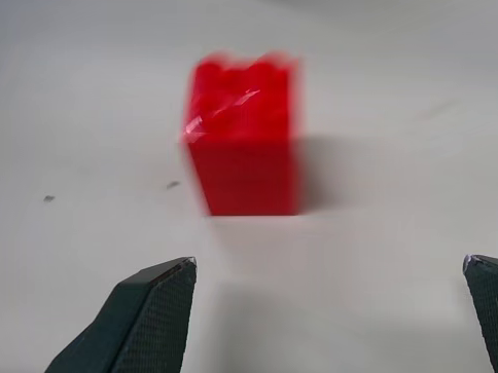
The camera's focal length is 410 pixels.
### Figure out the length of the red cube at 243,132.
4.3cm.

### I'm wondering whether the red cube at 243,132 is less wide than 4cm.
Yes.

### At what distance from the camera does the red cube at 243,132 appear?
9.8cm.

